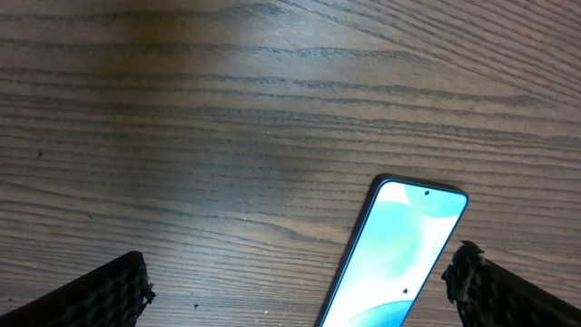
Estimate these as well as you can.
- What depth does the camera see the spot at (497, 188) at? [centimeters] Roughly is fine.
= 22
- Tell me whether the spot at (352, 282) is closer to the camera than the spot at (321, 155). Yes or no?
= no
- What's the depth of the spot at (466, 205) in this frame? [centimeters] Roughly is fine.
= 21
- If I'm looking through this camera, how far away is the spot at (334, 160)? [centimeters] Roughly is fine.
= 19
- Tell me how far into the scene the spot at (98, 107) sits, measured from the camera. [centimeters] Roughly is fine.
= 15
